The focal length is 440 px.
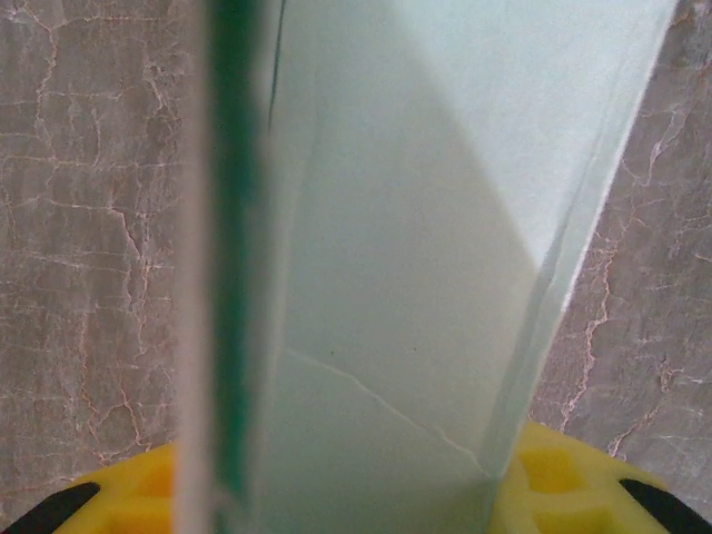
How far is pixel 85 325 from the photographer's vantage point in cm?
16.3

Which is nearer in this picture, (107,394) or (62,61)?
(62,61)

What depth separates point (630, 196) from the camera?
0.152 meters

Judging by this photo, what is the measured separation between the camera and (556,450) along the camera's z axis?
0.235 feet

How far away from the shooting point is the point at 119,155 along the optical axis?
0.480 feet

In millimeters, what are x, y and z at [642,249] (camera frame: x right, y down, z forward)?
(106, -7, 157)

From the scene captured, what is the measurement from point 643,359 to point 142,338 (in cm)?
19.3

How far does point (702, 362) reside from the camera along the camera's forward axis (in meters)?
0.170

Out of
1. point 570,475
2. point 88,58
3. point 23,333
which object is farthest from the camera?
point 23,333

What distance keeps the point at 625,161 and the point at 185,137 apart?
15.0 cm

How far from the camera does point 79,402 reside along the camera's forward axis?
17.1cm

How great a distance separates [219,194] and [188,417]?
9.1cm

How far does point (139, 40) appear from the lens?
0.137m

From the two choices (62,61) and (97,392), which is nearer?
(62,61)

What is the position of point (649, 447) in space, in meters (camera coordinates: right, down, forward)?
(0.124, 0.075, 0.181)

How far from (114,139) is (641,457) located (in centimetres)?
23.8

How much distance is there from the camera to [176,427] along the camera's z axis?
17.5 cm

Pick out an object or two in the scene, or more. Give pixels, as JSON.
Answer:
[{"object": "paper box", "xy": [401, 246]}]
